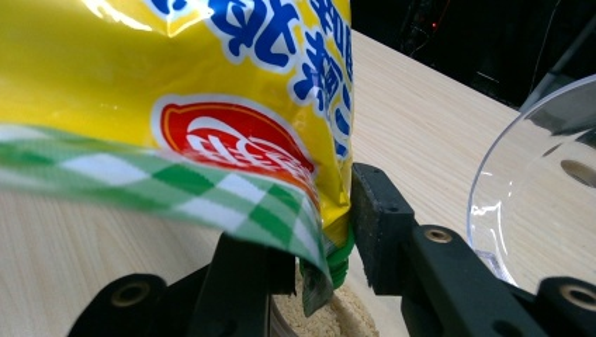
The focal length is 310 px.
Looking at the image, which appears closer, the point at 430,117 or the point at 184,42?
the point at 184,42

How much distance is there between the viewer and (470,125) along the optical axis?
40.2cm

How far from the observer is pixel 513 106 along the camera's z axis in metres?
1.684

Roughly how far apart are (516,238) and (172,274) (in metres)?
0.287

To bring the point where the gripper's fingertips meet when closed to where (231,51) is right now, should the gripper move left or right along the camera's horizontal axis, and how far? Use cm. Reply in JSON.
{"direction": "left", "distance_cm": 2.3}

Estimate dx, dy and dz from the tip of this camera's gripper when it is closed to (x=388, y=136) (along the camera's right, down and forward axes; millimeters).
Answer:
(97, -43, 242)

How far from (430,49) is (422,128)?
67.28 inches

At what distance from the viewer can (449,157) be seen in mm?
342

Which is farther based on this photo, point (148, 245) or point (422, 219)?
point (422, 219)

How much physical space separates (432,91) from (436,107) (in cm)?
4.4

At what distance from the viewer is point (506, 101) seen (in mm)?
1712

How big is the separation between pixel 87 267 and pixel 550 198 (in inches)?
16.61

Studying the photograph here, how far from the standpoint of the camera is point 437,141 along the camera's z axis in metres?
0.364

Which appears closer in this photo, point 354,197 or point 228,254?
point 228,254

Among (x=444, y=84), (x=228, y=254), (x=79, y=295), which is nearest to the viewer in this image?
(x=228, y=254)

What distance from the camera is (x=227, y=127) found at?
0.220 feet

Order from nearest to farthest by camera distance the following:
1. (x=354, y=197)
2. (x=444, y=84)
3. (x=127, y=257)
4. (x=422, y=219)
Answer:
(x=354, y=197)
(x=127, y=257)
(x=422, y=219)
(x=444, y=84)

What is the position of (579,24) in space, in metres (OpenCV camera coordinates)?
(1.201, -0.612, 1.296)

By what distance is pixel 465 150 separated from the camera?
0.359 meters

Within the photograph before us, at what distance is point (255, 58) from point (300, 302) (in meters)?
0.122

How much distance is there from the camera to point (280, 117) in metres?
0.073

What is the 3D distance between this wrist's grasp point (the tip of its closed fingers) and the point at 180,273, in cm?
13.9

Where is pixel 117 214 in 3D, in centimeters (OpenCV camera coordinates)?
(-13.4, 3.4, 22.5)

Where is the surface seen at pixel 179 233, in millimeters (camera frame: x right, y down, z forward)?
(-86, 48, 222)

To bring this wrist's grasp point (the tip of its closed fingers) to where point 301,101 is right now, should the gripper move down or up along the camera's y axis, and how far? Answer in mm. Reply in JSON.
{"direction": "up", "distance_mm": 22}

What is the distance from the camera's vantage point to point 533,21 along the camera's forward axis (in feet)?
4.776
